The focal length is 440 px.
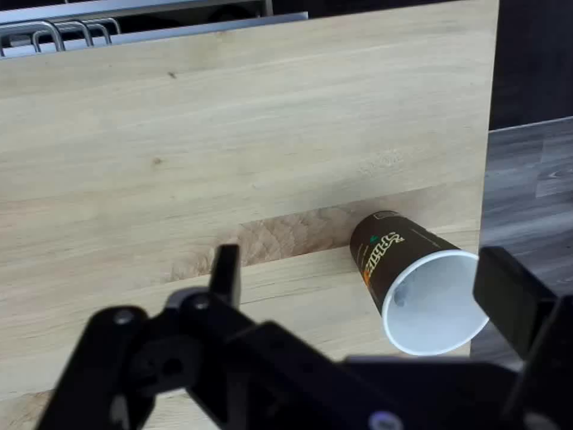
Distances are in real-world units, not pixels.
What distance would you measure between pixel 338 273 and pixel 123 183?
0.684 feet

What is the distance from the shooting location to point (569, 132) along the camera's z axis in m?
1.436

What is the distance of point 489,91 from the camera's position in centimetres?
37.7

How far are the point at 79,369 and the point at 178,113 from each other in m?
0.264

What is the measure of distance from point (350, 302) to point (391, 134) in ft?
0.550

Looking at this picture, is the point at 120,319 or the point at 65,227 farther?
the point at 65,227

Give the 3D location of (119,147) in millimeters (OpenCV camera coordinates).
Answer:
(-126, -50, 326)

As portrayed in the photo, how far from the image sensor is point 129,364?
9.3 cm

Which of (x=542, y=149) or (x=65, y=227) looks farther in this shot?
(x=542, y=149)

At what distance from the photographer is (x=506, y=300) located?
140 mm

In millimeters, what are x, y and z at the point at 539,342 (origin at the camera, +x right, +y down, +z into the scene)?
(54, 27, 94)

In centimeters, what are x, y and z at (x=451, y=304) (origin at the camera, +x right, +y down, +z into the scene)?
(13.3, 7.3, 35.7)

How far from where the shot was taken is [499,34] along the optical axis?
1251 millimetres

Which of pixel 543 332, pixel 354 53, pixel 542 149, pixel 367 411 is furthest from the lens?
pixel 542 149

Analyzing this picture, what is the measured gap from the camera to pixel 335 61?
1.106ft

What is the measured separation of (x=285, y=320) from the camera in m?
0.423

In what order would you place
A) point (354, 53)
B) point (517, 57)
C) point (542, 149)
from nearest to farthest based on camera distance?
point (354, 53), point (517, 57), point (542, 149)

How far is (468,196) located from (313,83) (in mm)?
187

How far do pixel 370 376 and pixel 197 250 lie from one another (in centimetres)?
29.9

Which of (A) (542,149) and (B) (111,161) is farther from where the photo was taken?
(A) (542,149)

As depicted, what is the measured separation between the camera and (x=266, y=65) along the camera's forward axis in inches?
12.88

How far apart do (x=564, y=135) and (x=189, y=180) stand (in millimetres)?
1481

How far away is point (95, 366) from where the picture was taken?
0.089 metres
